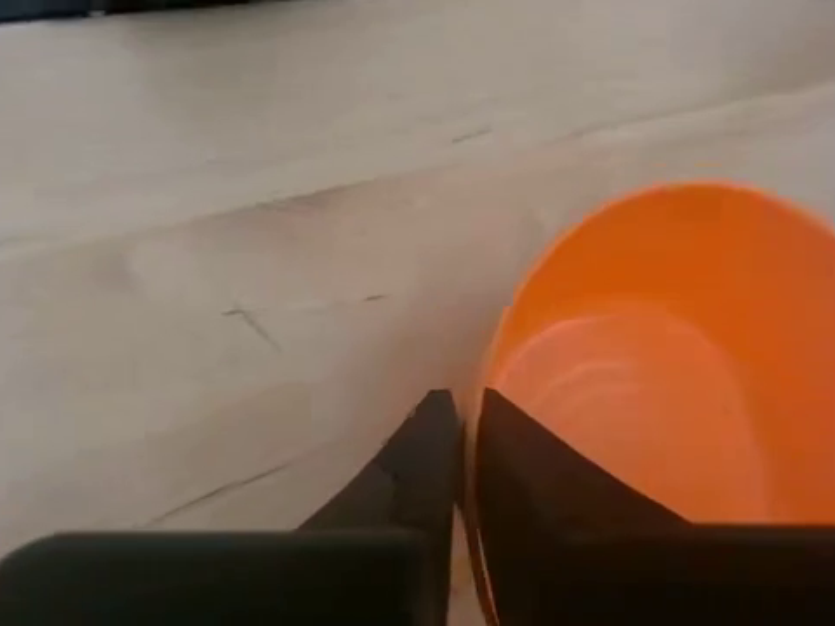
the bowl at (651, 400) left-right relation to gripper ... right
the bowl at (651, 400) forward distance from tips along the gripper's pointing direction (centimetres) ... 3.0
